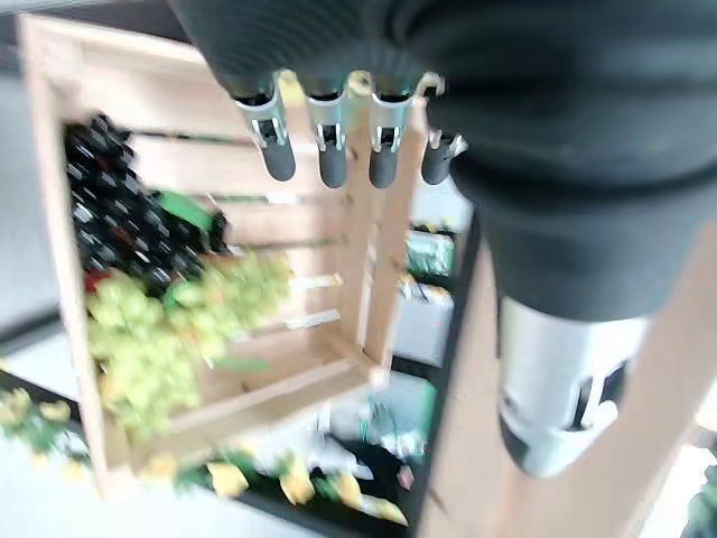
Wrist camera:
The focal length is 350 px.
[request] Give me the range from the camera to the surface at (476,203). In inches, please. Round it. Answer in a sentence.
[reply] The distance from the camera to the surface at (476,203) is 3 inches.
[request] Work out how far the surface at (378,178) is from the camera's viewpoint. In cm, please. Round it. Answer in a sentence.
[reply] The camera sees the surface at (378,178) at a depth of 20 centimeters.
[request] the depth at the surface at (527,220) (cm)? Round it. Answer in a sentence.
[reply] From where the picture was taken, the surface at (527,220) is about 6 centimeters away.
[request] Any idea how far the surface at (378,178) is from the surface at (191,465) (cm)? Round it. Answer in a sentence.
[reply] The real-world distance between the surface at (378,178) and the surface at (191,465) is approximately 37 centimeters.
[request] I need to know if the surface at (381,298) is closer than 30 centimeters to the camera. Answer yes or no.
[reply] no
